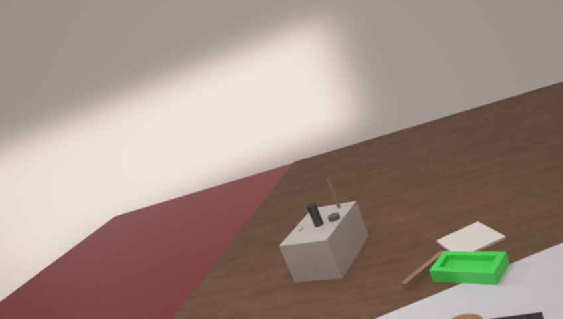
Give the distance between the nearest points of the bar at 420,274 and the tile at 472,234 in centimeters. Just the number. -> 1.2
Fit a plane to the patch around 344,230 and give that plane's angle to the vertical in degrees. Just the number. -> 0
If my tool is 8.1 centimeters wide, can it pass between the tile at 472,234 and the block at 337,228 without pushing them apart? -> yes
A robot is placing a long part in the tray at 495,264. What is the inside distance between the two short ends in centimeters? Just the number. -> 6.7
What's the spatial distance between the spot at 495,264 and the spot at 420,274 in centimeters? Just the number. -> 10.2
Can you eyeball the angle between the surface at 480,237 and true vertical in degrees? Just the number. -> 90
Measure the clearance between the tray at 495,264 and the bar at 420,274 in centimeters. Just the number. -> 0.8
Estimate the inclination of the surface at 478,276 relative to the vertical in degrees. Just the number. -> 0
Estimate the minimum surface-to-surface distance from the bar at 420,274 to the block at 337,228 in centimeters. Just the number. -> 11.5
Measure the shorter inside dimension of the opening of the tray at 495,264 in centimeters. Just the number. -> 3.0
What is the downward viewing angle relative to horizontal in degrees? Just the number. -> 13
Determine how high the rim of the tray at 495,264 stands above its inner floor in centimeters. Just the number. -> 0.8
